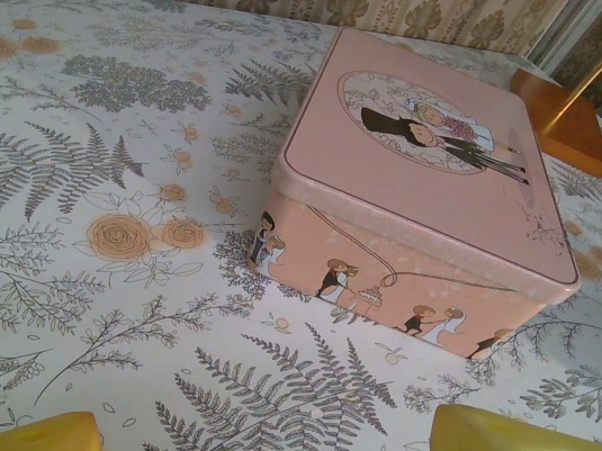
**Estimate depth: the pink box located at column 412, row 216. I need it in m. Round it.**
Roughly 0.23 metres.

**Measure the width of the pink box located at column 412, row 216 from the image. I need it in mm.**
Just about 175 millimetres.

